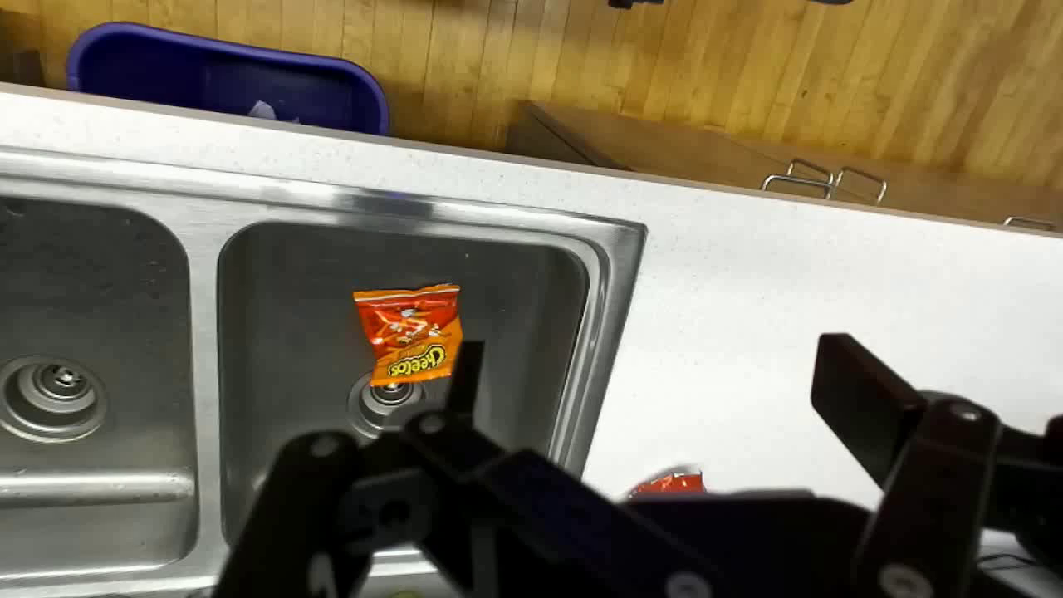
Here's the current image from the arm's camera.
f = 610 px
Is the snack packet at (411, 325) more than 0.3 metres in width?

Nope

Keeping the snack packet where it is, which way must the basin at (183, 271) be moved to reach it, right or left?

Right

